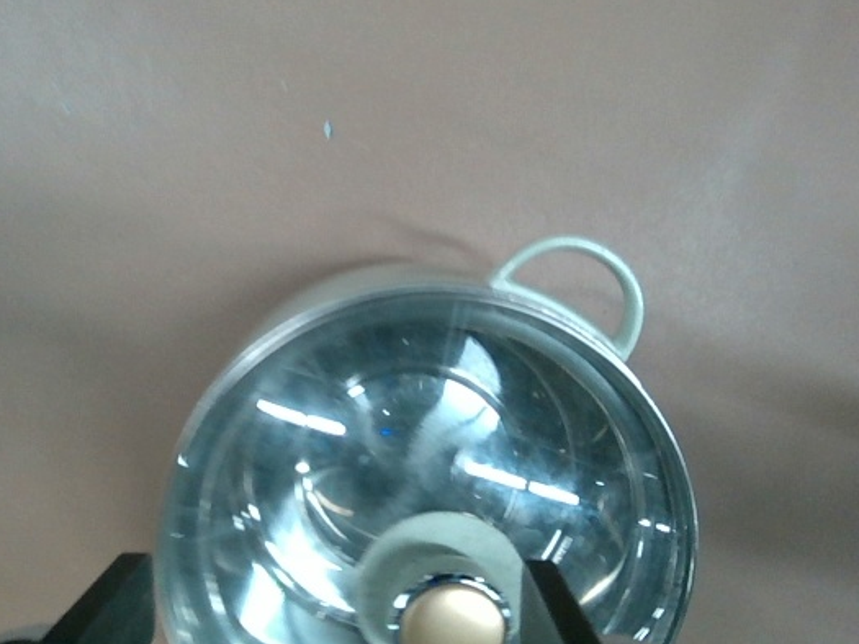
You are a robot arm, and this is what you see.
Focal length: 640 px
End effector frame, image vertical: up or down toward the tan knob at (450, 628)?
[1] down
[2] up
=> 1
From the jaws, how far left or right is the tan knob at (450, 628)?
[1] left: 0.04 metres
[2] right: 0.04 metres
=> 2
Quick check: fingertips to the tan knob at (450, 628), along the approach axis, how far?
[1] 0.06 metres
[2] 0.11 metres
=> 1
